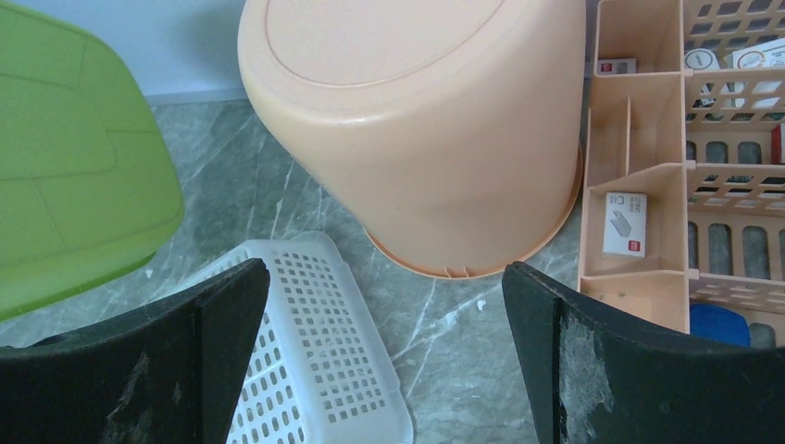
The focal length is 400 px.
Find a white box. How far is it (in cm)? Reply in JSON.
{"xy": [625, 203], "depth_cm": 33.1}
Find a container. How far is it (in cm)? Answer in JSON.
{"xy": [426, 124], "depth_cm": 18.8}
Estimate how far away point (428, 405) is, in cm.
36.6
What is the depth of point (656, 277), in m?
0.28
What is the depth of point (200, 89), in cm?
63.3
